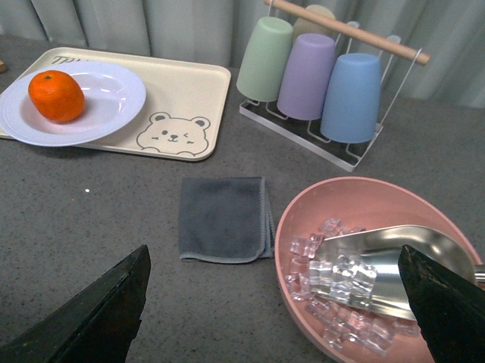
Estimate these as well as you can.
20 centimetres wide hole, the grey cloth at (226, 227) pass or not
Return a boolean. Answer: true
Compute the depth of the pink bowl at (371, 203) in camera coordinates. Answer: About 35.7 centimetres.
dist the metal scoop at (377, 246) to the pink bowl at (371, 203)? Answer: It's about 5.8 centimetres.
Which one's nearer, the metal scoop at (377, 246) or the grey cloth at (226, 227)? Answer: the metal scoop
